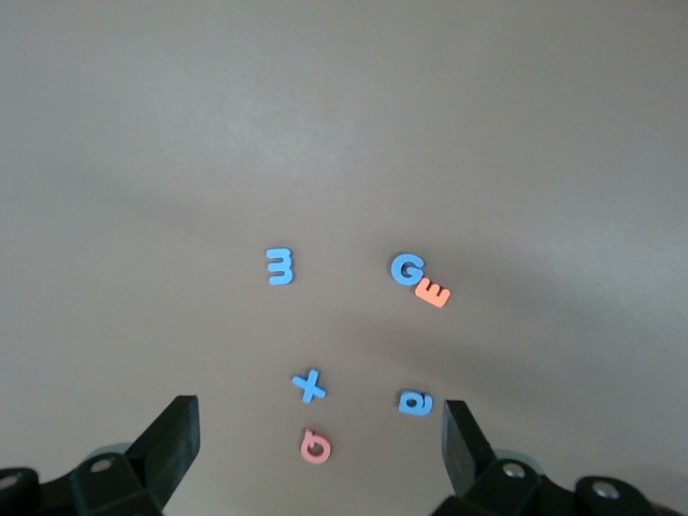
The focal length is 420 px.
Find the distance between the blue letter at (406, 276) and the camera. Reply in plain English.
The z-distance from the camera to the blue letter at (406, 276) is 423mm.

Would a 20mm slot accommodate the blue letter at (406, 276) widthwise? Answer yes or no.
no

